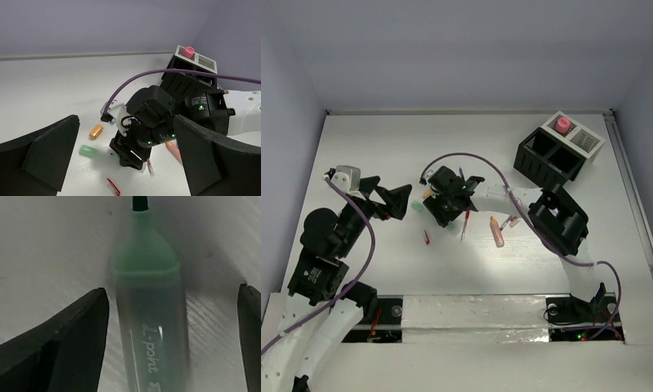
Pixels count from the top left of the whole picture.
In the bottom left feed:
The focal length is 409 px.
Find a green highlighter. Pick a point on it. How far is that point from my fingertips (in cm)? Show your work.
Where the fingertips would meet: pixel (172, 295), depth ≈ 14.9 cm
Green highlighter: pixel (149, 342), depth ≈ 15.1 cm
Ahead = object depth − fingertip depth = 15.1 − 14.9 = 0.2 cm
Right of the fingertips ≈ -0.9 cm
Down from the fingertips ≈ 1.8 cm
Straight-line distance = √(ahead² + right² + down²) = √(0.2² + (-0.9)² + 1.8²) = 2.0 cm
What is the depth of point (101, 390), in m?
0.171
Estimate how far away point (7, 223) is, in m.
0.147
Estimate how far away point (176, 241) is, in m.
0.141
